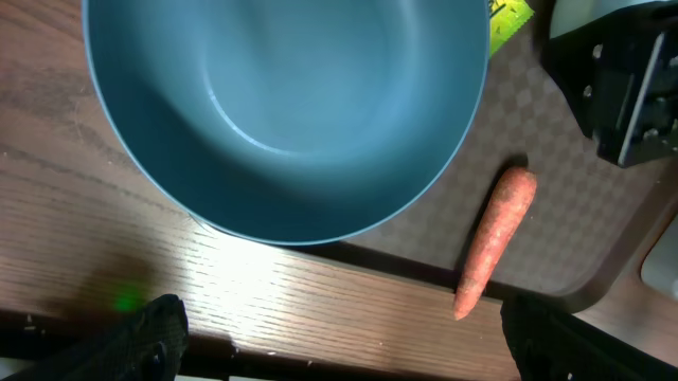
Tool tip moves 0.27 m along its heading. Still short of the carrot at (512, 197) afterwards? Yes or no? No.
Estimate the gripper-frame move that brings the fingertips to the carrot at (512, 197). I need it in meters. Right 0.130 m; down 0.047 m; forward 0.162 m.
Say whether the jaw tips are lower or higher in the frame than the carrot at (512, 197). Lower.
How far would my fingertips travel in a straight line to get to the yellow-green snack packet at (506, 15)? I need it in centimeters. Approx. 22.8 cm.
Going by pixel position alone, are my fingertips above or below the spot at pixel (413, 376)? Above.
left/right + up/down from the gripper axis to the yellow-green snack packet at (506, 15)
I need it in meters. Right 0.110 m; up 0.077 m.
